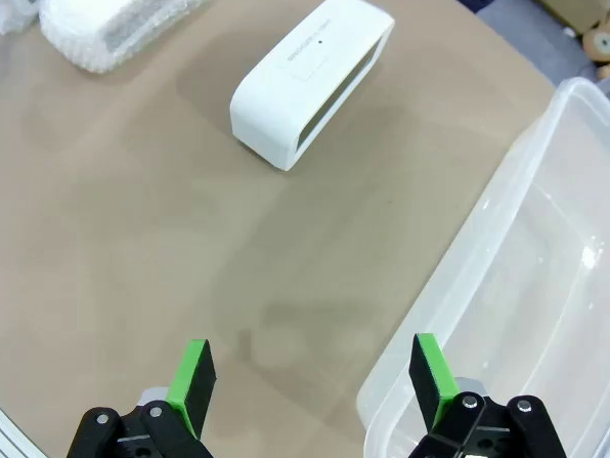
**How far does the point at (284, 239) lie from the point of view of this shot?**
It's 268 millimetres away.

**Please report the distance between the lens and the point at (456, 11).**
Depth: 338 millimetres.

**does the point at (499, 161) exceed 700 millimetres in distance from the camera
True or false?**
False.

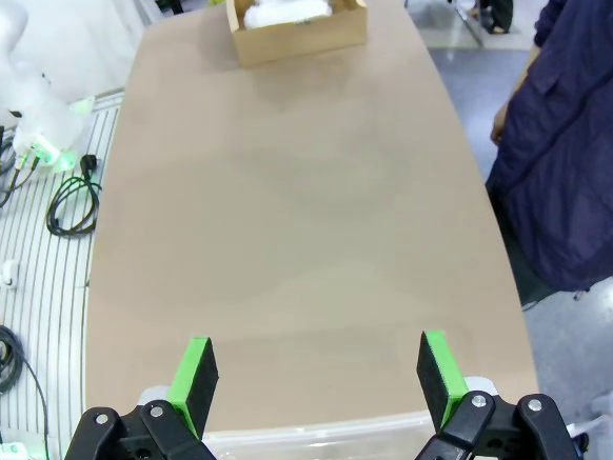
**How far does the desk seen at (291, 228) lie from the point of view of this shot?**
It's 516 millimetres away.

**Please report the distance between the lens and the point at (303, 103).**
Depth: 614 millimetres.

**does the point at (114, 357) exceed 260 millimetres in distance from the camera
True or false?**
True.

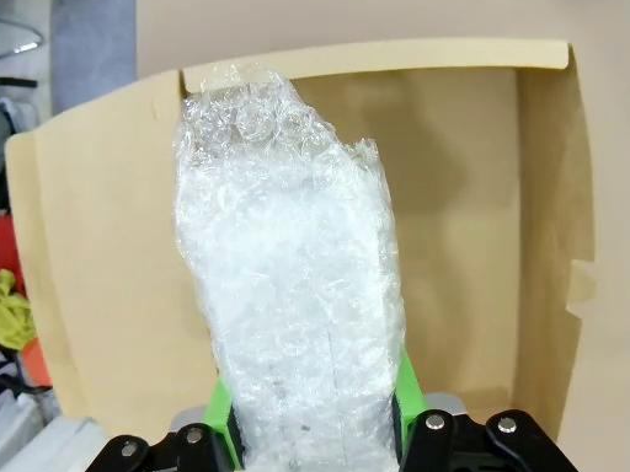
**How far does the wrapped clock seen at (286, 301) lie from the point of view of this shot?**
It's 112 millimetres away.

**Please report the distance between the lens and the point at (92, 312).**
Depth: 261 millimetres.

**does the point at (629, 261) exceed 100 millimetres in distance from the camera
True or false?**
True.

